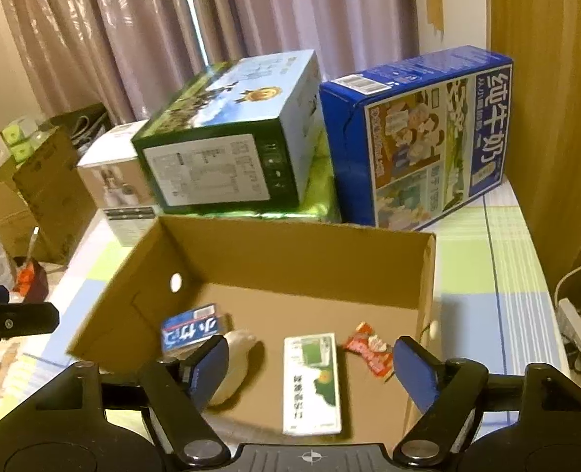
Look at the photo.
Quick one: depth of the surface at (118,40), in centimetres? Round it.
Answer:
130 cm
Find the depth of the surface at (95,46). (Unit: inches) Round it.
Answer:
51 in
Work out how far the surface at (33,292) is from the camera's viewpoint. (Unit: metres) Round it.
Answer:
0.98 m
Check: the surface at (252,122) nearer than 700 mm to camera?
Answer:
Yes
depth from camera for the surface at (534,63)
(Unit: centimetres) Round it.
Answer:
45 cm
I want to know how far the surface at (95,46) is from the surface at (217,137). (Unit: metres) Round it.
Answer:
1.37 m
